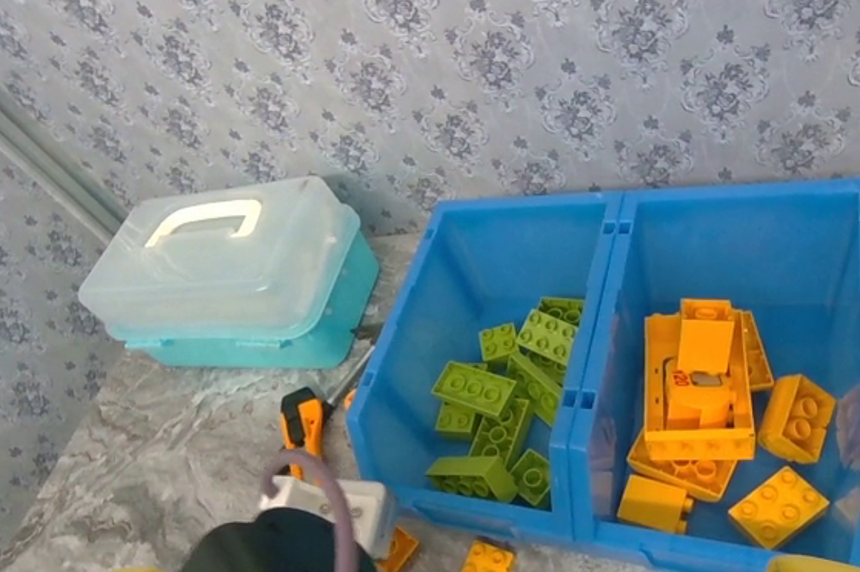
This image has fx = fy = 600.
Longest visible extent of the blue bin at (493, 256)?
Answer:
That's around 24.8 cm.
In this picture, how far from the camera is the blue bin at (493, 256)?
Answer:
Roughly 51.0 cm.
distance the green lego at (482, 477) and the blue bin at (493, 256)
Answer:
I get 19.9 cm.
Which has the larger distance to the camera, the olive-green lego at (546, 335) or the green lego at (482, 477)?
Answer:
The olive-green lego, by depth.
